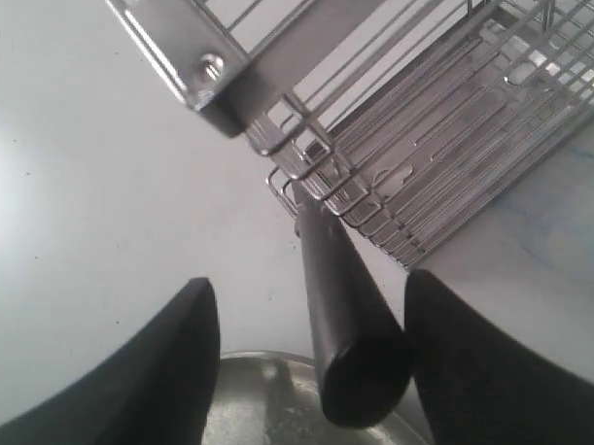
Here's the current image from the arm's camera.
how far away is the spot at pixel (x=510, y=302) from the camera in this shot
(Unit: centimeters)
Around 26.0 cm
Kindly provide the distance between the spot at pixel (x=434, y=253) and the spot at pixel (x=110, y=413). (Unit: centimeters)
Around 23.9 cm
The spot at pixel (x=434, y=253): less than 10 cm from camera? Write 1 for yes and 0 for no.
0
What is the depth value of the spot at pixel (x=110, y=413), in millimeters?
Around 71 mm
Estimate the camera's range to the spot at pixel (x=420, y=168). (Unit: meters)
Around 0.301 m
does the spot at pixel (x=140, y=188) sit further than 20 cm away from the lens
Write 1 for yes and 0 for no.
1
